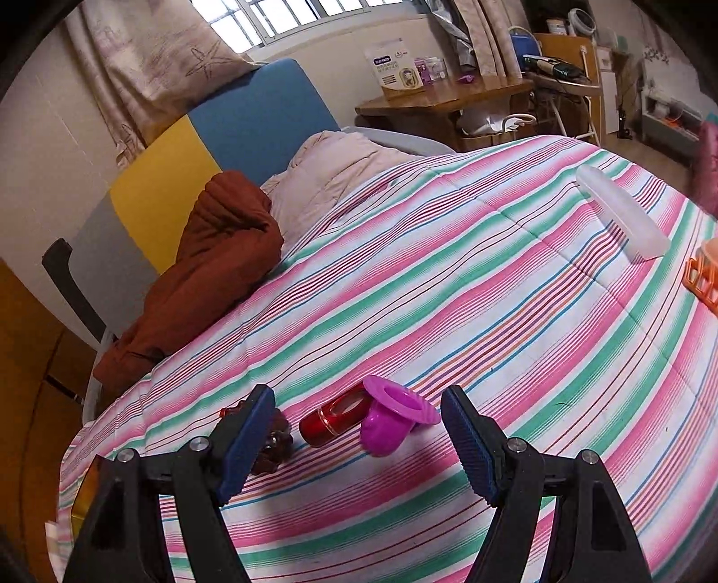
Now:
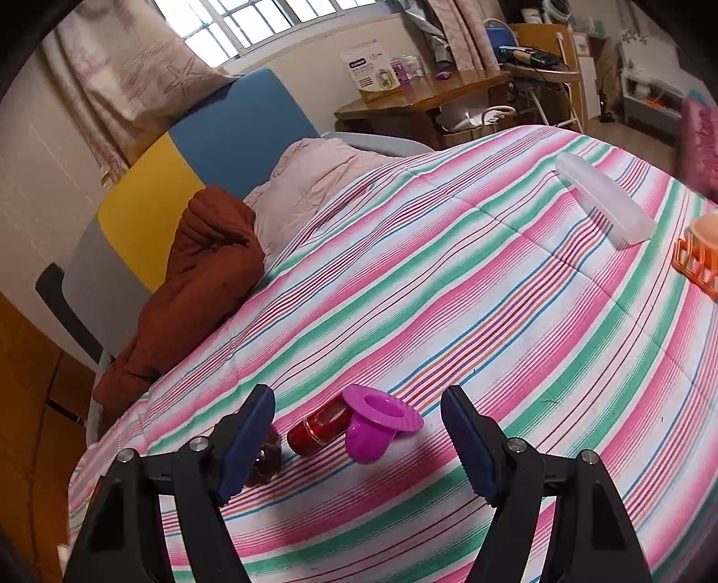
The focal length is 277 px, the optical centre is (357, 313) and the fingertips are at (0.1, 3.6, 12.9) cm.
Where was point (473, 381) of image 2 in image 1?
[490, 380]
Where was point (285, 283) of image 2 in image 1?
[301, 272]
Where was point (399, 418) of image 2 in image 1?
[417, 411]
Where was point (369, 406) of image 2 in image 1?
[390, 396]
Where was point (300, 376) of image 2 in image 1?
[313, 365]
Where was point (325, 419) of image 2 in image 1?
[338, 409]
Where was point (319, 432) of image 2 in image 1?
[333, 422]
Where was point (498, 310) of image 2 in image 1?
[516, 313]
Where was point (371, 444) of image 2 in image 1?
[388, 435]
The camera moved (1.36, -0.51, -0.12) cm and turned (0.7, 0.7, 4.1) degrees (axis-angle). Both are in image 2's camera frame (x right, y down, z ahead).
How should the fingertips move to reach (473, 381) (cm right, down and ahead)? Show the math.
In image 1: (490, 380)
Lens distortion: too large to triangulate
Depth ≈ 17.8 cm
Right of the camera ≈ 8.2 cm
Down from the camera ≈ 4.8 cm
Offset = (right, down, depth) - fingertips = (8.2, 4.8, 17.8) - (0.1, 3.6, 12.9) = (8.1, 1.2, 4.9) cm
Between the fingers? no
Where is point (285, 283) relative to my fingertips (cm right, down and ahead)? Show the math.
In image 1: (301, 272)
Lens distortion: too large to triangulate
Depth ≈ 33.3 cm
Right of the camera ≈ -8.9 cm
Down from the camera ≈ -3.7 cm
Offset = (right, down, depth) - fingertips = (-8.9, -3.7, 33.3) - (0.1, 3.6, 12.9) = (-9.0, -7.3, 20.4) cm
Between the fingers? no
